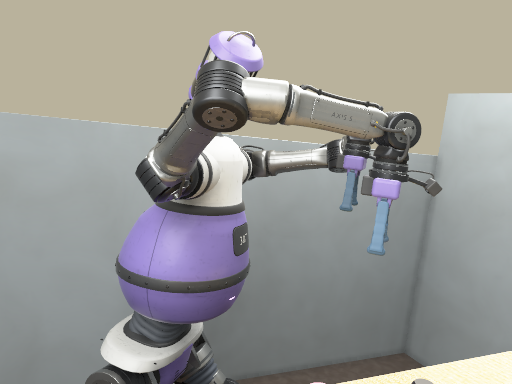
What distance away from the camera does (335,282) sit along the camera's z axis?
246.3 centimetres

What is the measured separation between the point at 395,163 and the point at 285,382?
181.4 centimetres

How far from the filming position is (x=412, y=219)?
103.54 inches

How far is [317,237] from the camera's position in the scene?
235.6 cm

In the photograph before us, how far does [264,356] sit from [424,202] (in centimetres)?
124.2

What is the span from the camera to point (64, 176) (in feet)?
5.812

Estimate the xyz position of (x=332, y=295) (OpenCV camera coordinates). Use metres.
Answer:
(0.409, 0.553, 2.470)

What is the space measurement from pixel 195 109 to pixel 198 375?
1.067 meters

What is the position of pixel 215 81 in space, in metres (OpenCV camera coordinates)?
(-0.065, -0.177, 0.742)

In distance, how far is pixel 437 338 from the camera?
8.480 ft

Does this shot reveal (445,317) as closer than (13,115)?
No

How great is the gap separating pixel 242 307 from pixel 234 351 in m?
0.227

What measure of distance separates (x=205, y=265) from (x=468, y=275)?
178.2 centimetres

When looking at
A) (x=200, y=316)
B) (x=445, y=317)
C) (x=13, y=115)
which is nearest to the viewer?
(x=200, y=316)

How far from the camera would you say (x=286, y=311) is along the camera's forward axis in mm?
2355

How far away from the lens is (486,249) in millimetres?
2334

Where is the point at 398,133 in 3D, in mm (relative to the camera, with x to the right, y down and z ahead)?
(248, -102, 805)

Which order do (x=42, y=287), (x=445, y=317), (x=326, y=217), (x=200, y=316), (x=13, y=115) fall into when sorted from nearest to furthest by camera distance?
(x=200, y=316), (x=13, y=115), (x=42, y=287), (x=326, y=217), (x=445, y=317)

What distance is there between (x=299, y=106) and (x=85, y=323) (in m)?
1.540

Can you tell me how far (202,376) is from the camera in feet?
4.989

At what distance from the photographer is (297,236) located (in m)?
2.301

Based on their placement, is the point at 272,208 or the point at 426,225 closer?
the point at 272,208

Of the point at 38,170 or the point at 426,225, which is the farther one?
the point at 426,225
